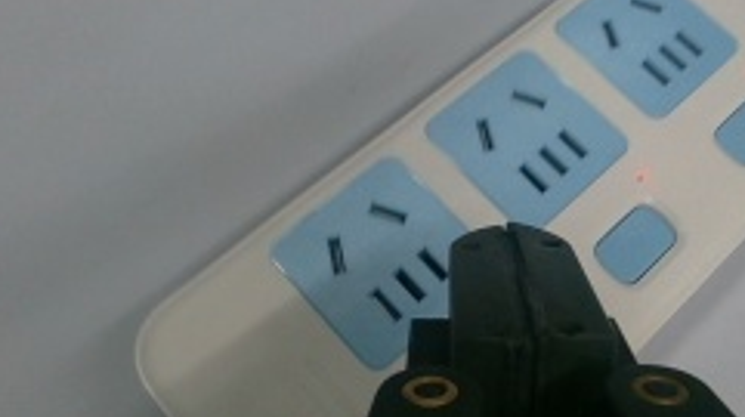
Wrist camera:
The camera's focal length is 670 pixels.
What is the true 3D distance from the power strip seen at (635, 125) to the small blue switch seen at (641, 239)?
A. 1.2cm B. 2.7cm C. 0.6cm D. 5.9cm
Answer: B
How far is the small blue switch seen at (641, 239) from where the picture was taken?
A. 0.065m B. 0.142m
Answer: B
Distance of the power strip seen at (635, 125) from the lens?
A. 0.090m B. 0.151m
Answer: B
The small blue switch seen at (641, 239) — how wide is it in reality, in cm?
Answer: 1.2cm.
